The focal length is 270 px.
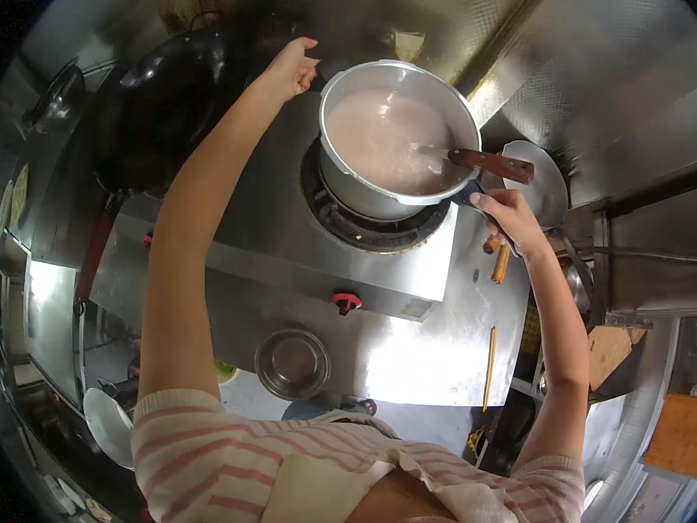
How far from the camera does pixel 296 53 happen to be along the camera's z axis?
0.256 meters

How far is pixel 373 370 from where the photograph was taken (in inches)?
24.16

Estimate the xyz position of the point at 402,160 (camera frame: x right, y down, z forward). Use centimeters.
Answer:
(8.0, -15.3, 38.0)

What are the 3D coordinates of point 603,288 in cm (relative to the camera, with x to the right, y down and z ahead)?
(62.5, 6.8, 43.2)

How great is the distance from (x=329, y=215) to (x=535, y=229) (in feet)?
1.062

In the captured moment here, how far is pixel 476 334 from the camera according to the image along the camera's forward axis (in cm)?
62.1

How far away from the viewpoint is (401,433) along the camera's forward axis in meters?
1.230

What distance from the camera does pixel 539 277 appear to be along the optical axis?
0.960 ft

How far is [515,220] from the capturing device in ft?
0.947

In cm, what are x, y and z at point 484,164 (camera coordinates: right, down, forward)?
(17.2, -12.5, 29.4)

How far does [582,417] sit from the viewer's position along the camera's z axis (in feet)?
0.639

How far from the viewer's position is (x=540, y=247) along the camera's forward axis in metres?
0.283

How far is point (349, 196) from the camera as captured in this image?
41.7 cm
